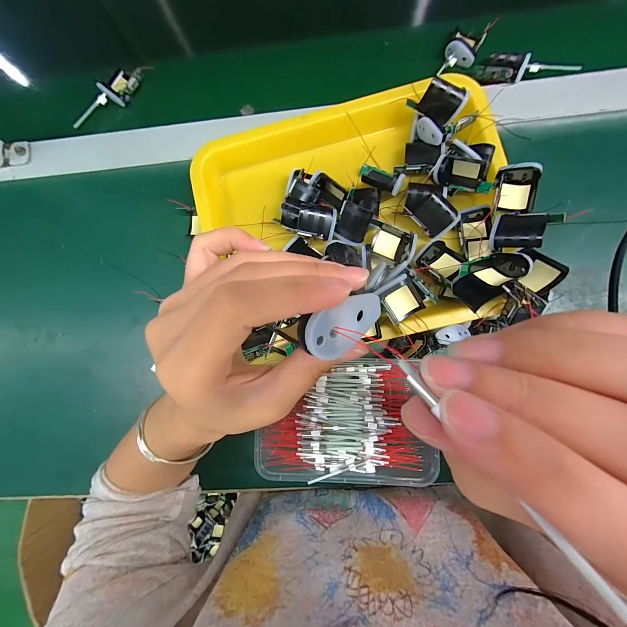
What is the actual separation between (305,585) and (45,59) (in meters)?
1.256

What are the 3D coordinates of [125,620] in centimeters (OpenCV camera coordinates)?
(-11.3, 18.5, 16.5)

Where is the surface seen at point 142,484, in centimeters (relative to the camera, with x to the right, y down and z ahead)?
(-14.1, 14.2, 22.7)

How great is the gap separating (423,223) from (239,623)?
35.8 centimetres

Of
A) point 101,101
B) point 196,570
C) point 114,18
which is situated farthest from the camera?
point 114,18

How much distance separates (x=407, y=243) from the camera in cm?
29.1

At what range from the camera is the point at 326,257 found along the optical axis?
0.293m

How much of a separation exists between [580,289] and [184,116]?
55.6 centimetres

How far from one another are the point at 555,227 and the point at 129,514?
510 millimetres

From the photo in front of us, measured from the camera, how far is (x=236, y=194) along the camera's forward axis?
1.103 feet

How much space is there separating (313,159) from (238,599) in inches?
15.28

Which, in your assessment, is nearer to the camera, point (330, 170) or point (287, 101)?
point (330, 170)

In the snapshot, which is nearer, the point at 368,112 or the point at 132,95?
the point at 368,112

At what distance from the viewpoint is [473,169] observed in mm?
269

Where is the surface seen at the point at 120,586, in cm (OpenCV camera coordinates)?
(-12.6, 17.7, 17.9)

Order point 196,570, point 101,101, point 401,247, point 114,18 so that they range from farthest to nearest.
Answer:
point 114,18
point 101,101
point 401,247
point 196,570

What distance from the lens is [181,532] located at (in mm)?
231

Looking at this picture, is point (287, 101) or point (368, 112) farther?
point (287, 101)

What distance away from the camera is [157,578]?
0.624 ft

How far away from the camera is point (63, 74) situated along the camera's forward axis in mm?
753

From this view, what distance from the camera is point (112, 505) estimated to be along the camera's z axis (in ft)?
0.715

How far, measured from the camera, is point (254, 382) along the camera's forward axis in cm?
12.0

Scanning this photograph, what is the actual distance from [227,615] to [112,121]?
55.2 centimetres
